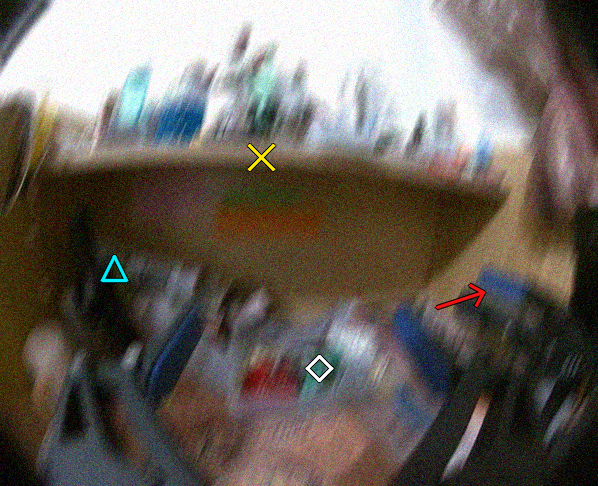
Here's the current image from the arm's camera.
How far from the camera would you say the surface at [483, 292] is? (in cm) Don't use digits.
thirty-six centimetres
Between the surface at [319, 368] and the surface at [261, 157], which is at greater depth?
the surface at [319, 368]
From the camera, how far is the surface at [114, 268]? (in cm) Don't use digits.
twenty-five centimetres
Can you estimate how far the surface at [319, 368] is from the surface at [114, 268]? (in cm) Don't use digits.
thirty-one centimetres
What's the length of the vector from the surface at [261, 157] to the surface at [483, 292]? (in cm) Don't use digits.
forty-nine centimetres
